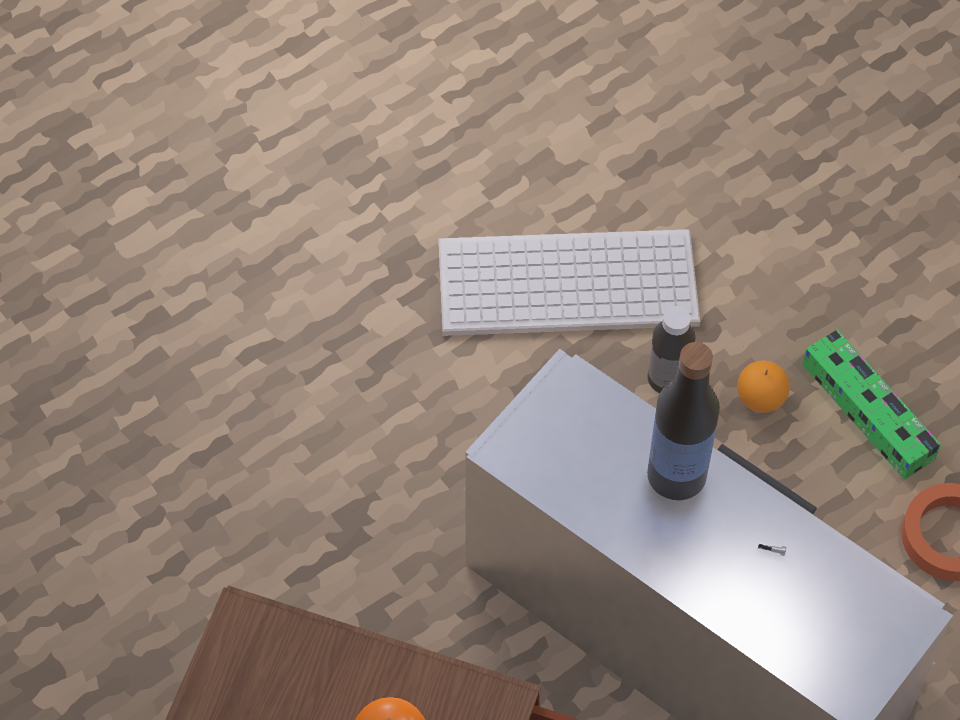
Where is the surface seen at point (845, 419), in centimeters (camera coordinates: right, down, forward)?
(41.8, 6.8, 263.5)

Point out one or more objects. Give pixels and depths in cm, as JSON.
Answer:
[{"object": "keyboard", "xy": [565, 281], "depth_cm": 270.9}]

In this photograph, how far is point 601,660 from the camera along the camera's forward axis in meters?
2.47

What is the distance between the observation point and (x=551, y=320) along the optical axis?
8.810 ft

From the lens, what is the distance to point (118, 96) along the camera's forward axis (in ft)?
9.40

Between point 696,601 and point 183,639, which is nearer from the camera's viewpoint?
point 696,601

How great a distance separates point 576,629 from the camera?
245.6 centimetres

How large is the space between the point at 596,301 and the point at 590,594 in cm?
45.6

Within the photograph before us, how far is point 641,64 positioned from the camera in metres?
2.90

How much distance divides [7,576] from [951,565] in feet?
3.39

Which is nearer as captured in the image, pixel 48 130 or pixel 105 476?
pixel 105 476

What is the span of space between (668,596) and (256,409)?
61.7 cm

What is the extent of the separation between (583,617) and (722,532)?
217 millimetres

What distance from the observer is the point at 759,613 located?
7.327 ft

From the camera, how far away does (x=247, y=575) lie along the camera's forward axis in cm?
253.2

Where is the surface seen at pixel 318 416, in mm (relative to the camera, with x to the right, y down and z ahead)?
(-185, 65, 2635)

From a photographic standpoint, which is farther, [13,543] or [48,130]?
[48,130]

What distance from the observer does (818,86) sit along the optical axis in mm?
2878
